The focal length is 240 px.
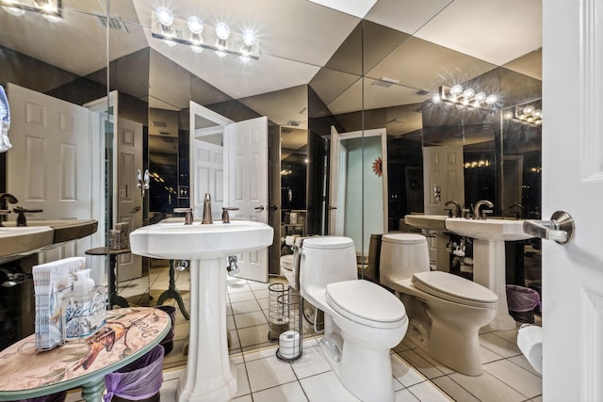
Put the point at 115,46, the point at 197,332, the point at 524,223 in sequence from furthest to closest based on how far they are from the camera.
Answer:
1. the point at 115,46
2. the point at 197,332
3. the point at 524,223

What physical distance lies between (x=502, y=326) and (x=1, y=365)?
5.86 ft

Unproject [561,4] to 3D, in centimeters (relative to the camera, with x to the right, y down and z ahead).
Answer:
(47, -36, 44)

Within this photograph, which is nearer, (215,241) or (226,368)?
(215,241)

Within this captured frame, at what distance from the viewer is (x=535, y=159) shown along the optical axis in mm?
891

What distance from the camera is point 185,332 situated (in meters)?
1.65

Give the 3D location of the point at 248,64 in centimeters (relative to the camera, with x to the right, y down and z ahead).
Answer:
(-40, -103, 184)

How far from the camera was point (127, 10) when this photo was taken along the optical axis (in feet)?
5.10

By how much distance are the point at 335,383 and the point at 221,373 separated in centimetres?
65

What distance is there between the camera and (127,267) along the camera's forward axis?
1567 millimetres

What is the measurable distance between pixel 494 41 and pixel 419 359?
5.63ft

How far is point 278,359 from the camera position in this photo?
5.35 feet

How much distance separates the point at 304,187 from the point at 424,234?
37.5 inches

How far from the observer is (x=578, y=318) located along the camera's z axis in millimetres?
388

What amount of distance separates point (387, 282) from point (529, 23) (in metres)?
1.50

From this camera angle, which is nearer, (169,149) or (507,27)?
(507,27)

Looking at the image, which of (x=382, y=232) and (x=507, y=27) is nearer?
(x=507, y=27)

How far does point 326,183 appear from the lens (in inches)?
83.8

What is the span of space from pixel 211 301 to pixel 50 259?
889 mm

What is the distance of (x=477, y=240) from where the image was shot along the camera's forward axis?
3.80ft

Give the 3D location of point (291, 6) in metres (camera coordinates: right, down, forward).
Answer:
(-0.07, -1.47, 1.83)

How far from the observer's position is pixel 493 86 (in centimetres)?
111

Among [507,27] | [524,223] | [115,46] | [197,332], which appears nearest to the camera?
[524,223]
